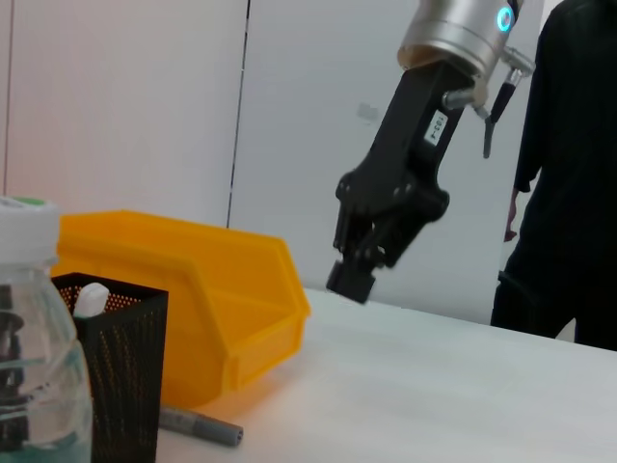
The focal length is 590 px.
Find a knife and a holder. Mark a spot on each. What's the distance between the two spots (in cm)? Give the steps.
Knife: at (198, 425), depth ≈ 40.1 cm
Holder: at (117, 358), depth ≈ 31.4 cm
Offset in the image plane ≈ 7.0 cm
Depth offset = 40.1 − 31.4 = 8.7 cm
Total distance = √(offset in the image plane² + depth offset²) = √(7.0² + 8.7²) = 11.2 cm
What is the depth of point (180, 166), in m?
0.771
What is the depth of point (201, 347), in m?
0.406
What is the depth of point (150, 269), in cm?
41.7
